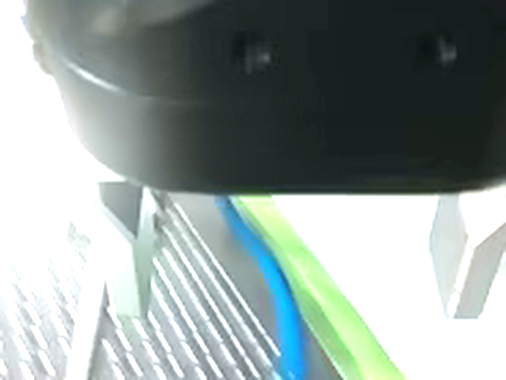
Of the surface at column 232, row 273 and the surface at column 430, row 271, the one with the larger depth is the surface at column 430, row 271.
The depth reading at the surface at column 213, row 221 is fifty-six centimetres.
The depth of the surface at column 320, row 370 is forty-two centimetres.
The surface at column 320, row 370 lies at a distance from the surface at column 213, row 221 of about seventeen centimetres.
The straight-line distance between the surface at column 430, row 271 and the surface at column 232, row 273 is seventeen centimetres.
